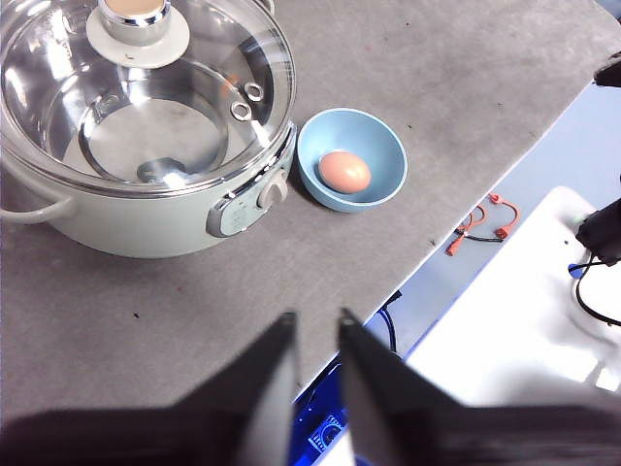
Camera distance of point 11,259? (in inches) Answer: That's 15.4 inches.
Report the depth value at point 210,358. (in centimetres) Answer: 39.5 centimetres, roughly.
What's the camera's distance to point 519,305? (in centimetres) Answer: 53.8 centimetres from the camera.
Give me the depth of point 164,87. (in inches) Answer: 17.3 inches, roughly.
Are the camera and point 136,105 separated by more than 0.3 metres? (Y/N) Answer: Y
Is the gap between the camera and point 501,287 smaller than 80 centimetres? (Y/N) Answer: Y
